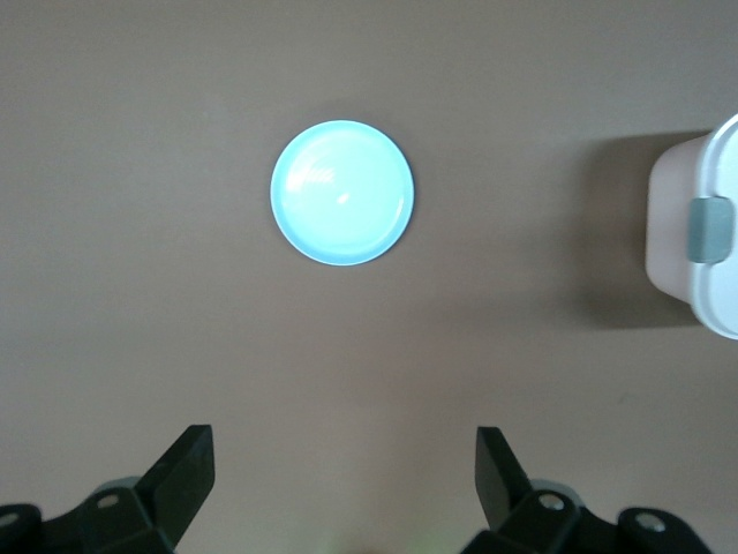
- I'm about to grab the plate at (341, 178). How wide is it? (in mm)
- ~186 mm
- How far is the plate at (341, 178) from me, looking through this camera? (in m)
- ~0.588 m
